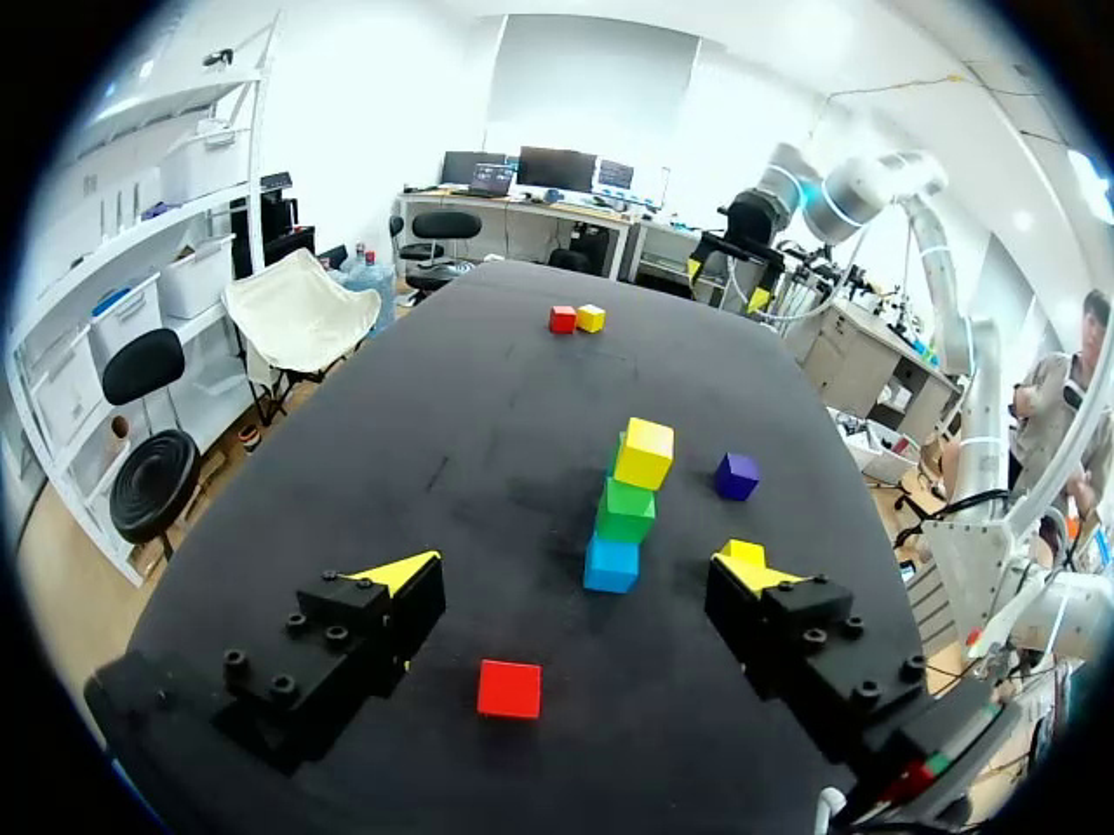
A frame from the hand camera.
Q1. Is pulling the red cube at (509,686) to the left in the photo a way to move it away from the purple cube at (737,474)?
A1. yes

Q2. If a laser pointer held at the purple cube at (737,474) put its dot on the red cube at (509,686), in which direction across the image was it shining, left or right?
A2. left

